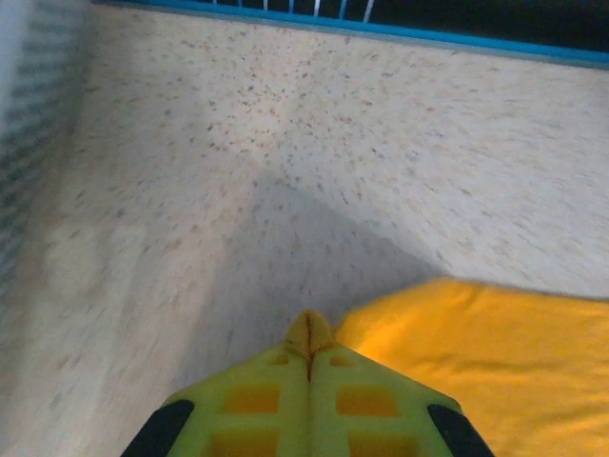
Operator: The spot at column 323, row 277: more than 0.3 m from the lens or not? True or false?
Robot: False
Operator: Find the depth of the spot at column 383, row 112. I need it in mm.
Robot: 244 mm
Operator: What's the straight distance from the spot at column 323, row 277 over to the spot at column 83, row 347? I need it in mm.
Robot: 137 mm
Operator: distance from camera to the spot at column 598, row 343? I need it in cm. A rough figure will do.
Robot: 21 cm
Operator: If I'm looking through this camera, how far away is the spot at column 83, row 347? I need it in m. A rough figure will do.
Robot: 0.20 m
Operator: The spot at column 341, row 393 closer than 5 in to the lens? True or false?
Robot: True
